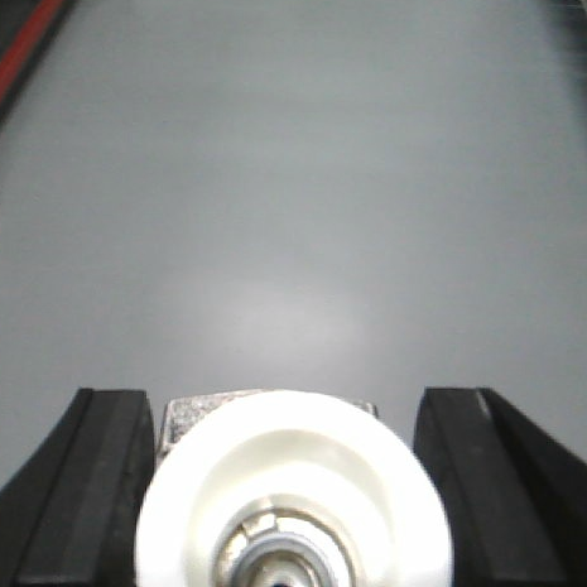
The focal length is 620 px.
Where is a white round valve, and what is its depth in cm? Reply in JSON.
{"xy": [288, 491], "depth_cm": 11.6}
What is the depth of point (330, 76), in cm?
193.9
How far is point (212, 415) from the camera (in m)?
0.12
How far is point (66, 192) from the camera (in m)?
1.64
